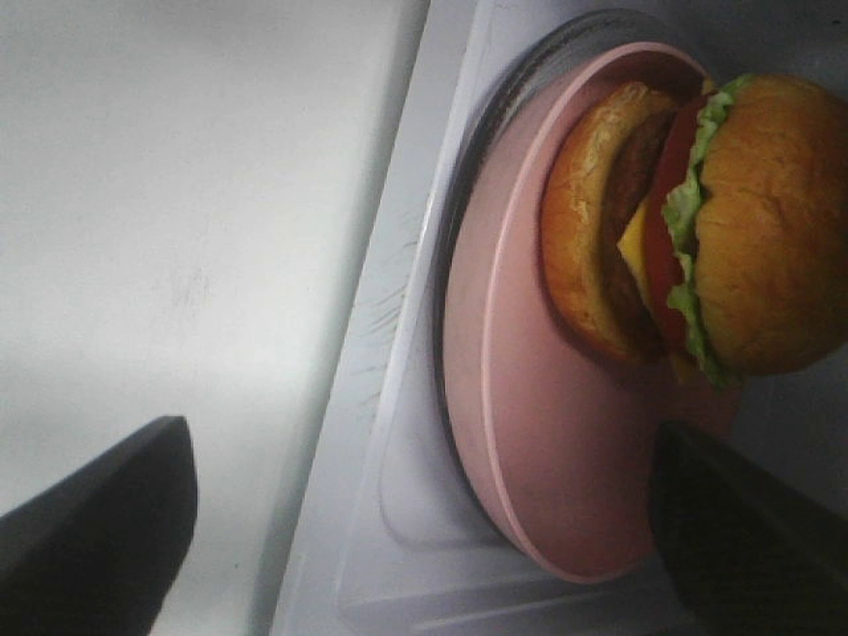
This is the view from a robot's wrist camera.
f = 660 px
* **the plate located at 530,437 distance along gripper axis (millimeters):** 125
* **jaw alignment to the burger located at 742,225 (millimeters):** 96 to the right and 20 up
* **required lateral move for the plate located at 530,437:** right
